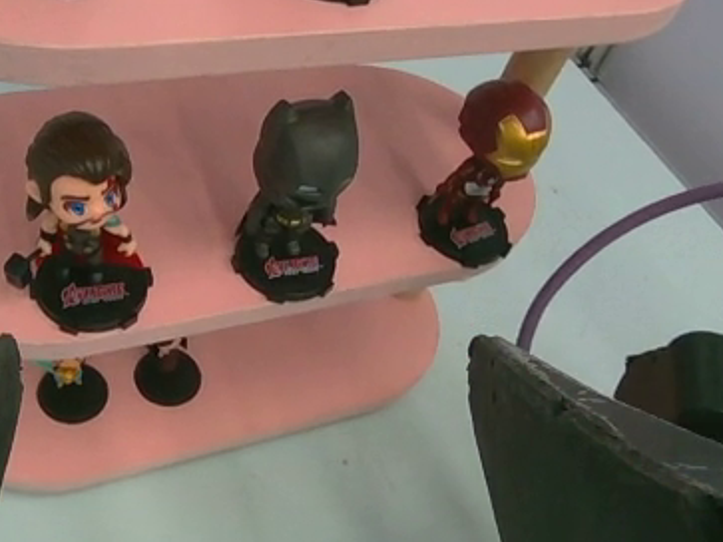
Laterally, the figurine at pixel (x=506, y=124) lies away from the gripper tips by 13 centimetres right.
